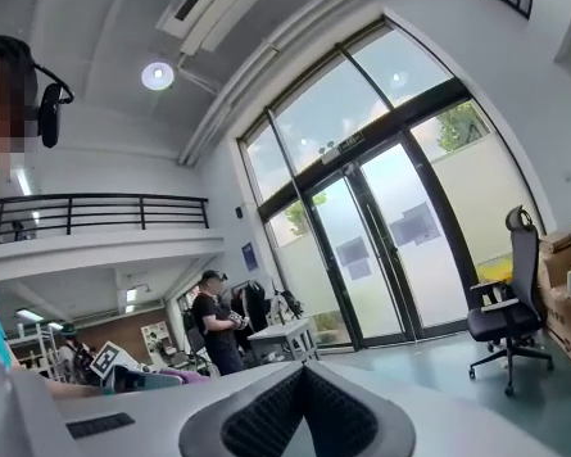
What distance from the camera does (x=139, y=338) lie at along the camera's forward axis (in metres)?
5.117

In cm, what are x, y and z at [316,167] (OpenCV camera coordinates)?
(44.0, -90.6, 284.5)

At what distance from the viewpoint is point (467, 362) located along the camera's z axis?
988 millimetres

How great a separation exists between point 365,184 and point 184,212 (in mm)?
3521

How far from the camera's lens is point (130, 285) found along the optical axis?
3960 millimetres

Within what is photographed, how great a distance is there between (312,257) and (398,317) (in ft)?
4.946

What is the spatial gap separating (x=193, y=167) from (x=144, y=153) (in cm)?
120.3

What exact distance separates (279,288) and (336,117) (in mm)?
2840

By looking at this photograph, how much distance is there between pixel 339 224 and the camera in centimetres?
265.8

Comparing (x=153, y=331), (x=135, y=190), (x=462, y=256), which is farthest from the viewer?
(x=153, y=331)

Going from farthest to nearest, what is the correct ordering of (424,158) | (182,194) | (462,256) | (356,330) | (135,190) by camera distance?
(182,194), (135,190), (356,330), (424,158), (462,256)

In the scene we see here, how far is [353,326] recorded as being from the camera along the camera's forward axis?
2353mm

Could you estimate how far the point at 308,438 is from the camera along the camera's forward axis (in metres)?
0.960

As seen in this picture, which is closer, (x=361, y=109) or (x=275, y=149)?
(x=361, y=109)

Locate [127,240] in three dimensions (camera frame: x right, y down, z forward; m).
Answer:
(-2.540, 0.091, 2.713)

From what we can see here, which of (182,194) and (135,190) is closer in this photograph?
(135,190)

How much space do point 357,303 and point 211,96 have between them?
5.092 meters

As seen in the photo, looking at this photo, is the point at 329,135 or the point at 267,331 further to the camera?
the point at 329,135

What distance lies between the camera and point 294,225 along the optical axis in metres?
3.192

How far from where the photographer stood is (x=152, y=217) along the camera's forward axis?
3.435m

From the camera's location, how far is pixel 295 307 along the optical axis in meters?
2.639

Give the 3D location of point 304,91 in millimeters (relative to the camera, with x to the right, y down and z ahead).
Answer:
(294, -2451, 3216)

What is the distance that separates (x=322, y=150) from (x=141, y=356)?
7.814 metres
